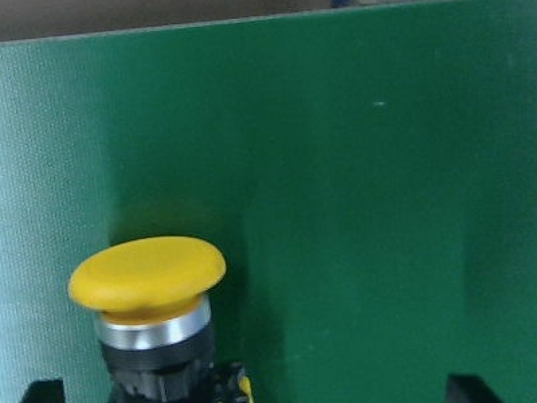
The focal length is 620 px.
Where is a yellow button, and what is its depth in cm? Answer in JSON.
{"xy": [147, 280], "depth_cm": 15.0}
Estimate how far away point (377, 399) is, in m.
0.184
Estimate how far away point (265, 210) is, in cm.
17.7
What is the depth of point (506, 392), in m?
0.184
